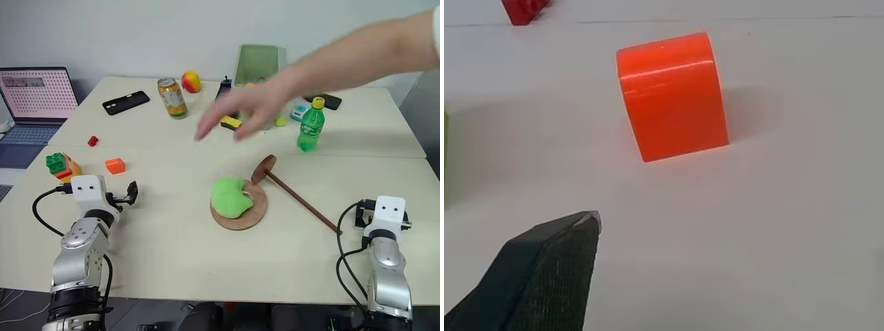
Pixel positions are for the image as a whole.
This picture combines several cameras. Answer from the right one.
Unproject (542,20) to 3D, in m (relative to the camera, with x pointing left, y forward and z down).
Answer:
(0.068, 0.274, -0.082)

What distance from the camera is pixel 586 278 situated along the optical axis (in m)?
0.093

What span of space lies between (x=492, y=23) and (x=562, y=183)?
0.542ft

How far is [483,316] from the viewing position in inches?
2.54

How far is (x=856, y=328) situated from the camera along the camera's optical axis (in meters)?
0.099

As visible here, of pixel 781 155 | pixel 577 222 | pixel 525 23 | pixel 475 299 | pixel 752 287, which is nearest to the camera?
pixel 475 299

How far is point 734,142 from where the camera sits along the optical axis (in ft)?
0.530

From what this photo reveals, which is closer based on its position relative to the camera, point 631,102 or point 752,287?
point 752,287

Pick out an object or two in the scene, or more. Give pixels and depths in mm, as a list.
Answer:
- orange block (672, 94): 156 mm

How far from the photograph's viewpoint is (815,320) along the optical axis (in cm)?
10.4

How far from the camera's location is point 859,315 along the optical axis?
0.101 meters

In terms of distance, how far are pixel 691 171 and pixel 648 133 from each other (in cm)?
2.1

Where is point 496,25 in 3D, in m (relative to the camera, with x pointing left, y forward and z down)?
(0.097, 0.283, -0.082)

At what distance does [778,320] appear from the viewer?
10.6 cm

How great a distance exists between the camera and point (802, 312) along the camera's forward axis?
107 millimetres

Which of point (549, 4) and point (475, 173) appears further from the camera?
point (549, 4)

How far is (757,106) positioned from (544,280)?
11.9 cm
